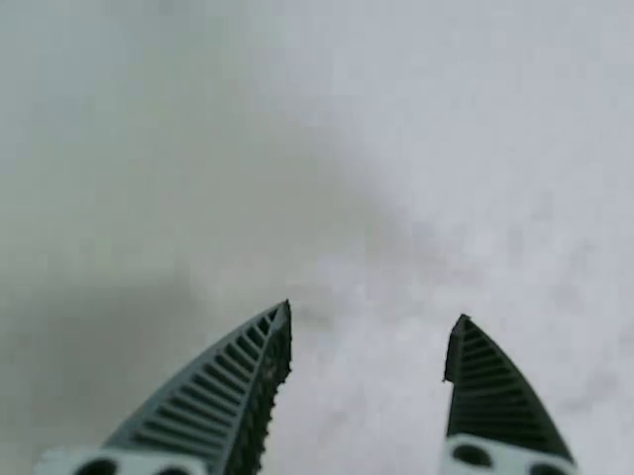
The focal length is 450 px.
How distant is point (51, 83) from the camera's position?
6.03 inches

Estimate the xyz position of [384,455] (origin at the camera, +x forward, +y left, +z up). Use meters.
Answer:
(0.151, -0.026, -0.075)

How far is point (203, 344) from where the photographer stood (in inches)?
5.95

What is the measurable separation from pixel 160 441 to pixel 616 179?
16.1 cm

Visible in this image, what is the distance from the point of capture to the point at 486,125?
0.155m

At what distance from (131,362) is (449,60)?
14.8 cm

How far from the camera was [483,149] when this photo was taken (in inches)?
6.08

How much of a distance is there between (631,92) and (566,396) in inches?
4.17

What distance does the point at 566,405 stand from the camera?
153 mm

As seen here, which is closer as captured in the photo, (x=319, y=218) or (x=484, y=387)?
(x=484, y=387)

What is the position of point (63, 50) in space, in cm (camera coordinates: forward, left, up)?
(15.3, 8.2, 6.1)

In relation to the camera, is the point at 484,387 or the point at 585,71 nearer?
the point at 484,387

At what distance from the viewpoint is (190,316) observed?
0.151 metres

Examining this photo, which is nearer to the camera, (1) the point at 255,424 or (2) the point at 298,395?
(1) the point at 255,424

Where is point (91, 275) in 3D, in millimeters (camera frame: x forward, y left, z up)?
(151, 72, -15)

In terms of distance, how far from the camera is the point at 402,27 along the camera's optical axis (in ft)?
0.506

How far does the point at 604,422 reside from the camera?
0.153m

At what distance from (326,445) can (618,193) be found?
13.1 centimetres

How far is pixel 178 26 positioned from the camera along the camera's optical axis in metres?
0.154

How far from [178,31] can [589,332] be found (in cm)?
17.3
